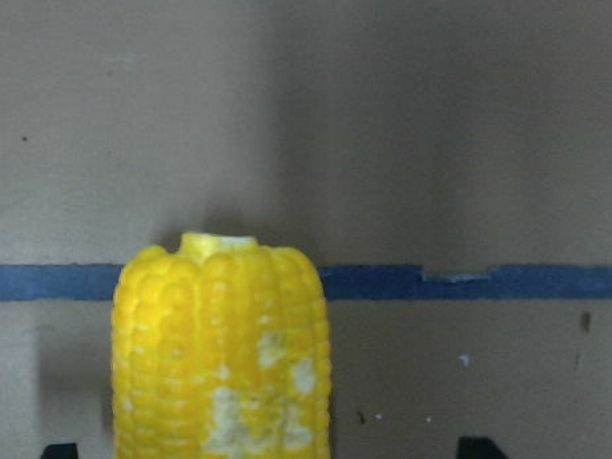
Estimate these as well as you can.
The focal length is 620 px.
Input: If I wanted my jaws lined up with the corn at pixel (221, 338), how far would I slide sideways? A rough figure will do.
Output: left 1 centimeter
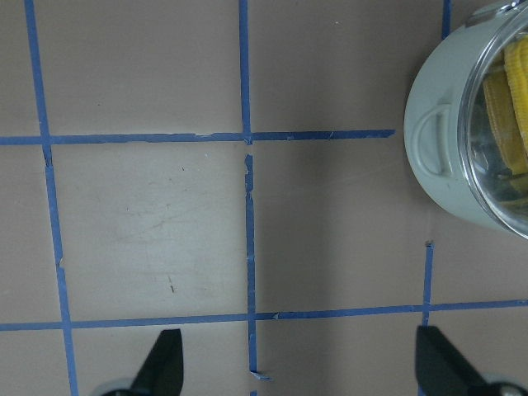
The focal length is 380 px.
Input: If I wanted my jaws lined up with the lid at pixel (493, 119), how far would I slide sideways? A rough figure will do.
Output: right 26 centimeters
